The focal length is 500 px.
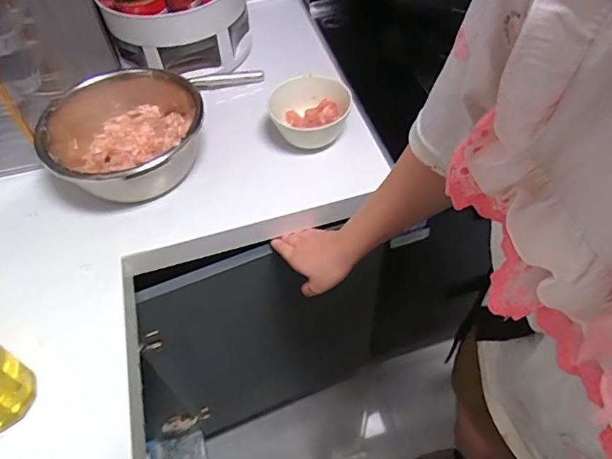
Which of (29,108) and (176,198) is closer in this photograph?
(176,198)

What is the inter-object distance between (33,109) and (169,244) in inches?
13.86

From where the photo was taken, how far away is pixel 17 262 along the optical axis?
0.653 metres

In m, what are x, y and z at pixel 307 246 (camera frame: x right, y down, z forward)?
(0.002, 0.022, 0.678)

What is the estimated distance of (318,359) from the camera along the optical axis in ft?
3.563

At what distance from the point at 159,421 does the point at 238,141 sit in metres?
0.637

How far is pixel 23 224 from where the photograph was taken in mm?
709

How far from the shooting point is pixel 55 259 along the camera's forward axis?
0.662 metres

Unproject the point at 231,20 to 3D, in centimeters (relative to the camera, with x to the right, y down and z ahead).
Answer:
(-12.6, -35.5, 85.1)

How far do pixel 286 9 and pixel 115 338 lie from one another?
0.776 meters

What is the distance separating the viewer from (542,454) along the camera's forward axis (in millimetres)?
518

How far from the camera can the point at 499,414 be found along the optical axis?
0.556 metres

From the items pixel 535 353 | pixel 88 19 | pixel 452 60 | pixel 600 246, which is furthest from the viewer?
pixel 88 19

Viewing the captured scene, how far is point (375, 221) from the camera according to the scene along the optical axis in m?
0.573

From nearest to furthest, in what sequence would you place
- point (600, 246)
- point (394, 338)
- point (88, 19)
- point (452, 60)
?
point (600, 246) → point (452, 60) → point (88, 19) → point (394, 338)

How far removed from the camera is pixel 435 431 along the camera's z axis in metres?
1.225

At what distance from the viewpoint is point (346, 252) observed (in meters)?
0.618

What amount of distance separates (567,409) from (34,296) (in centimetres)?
59.3

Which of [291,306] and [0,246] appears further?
[291,306]

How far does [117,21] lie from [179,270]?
1.309 ft

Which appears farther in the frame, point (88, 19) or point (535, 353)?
point (88, 19)

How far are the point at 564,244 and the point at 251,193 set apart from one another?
1.921 ft

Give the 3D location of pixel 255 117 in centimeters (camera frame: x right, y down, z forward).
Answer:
(-8.6, -19.0, 85.4)
